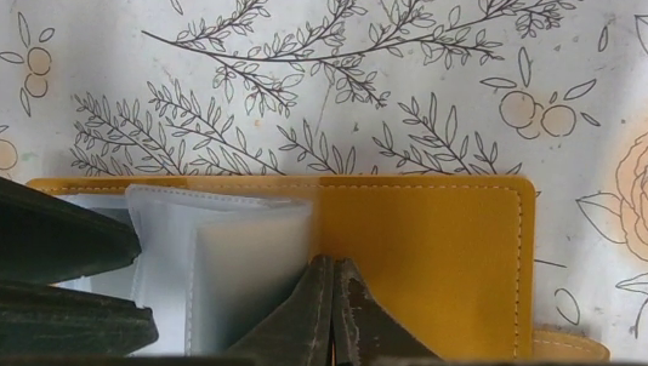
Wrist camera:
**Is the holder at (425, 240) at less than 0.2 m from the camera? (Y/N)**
Y

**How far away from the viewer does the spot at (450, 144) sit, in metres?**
roughly 0.140 m

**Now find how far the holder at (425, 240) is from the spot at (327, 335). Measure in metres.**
roughly 0.061 m

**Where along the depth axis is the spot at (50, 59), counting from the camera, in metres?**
roughly 0.173 m

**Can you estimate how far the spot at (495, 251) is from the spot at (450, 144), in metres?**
roughly 0.031 m

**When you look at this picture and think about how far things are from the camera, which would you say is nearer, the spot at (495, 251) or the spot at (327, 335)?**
the spot at (327, 335)

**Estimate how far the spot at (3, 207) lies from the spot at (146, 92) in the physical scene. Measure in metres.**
roughly 0.056 m

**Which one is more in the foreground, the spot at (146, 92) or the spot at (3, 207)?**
the spot at (3, 207)

